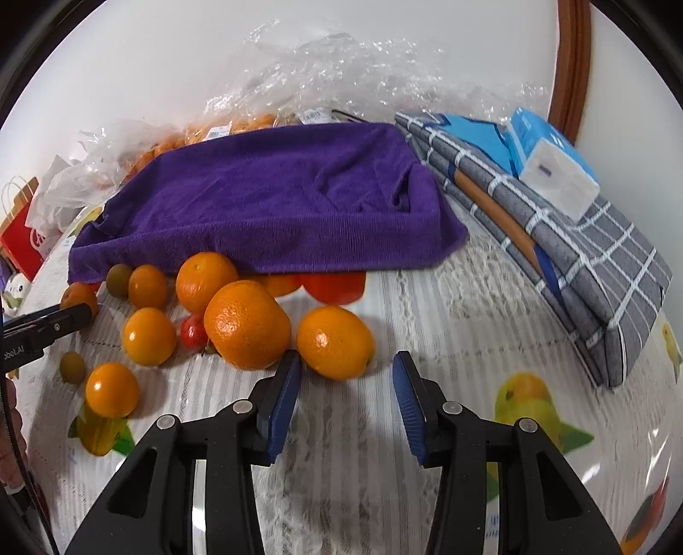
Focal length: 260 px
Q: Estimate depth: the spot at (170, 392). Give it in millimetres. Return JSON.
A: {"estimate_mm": 115}
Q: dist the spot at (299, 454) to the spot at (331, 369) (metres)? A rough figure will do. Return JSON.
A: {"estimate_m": 0.04}
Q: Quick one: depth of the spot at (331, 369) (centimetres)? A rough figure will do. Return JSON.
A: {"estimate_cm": 11}
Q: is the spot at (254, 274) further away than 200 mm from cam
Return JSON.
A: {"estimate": false}
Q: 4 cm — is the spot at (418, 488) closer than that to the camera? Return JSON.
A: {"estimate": false}
